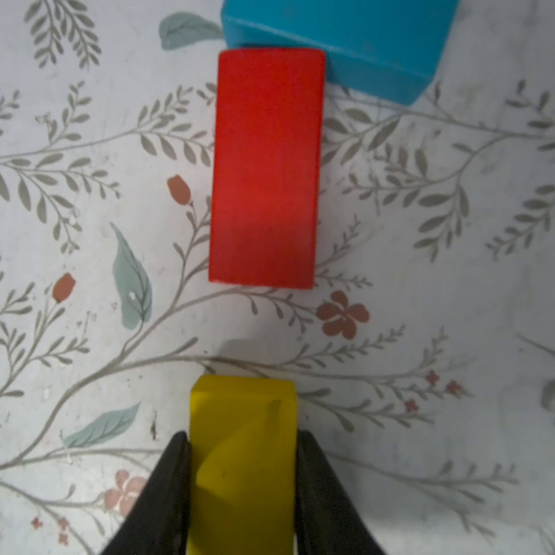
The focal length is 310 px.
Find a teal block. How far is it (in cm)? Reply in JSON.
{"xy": [343, 28], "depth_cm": 8.2}
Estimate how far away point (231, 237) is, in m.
0.086
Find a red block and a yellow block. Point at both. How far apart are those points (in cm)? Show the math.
Red block: pixel (267, 167), depth ~ 8.5 cm
Yellow block: pixel (243, 408), depth ~ 8.2 cm
Difference in the image plane ~ 6.0 cm
Depth difference = 8.5 - 8.2 = 0.3 cm
Straight-line distance = sqrt(difference in the image plane**2 + depth difference**2) = sqrt(6.0**2 + 0.3**2) = 6.0 cm
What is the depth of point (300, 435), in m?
0.089
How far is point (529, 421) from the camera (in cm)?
9.3
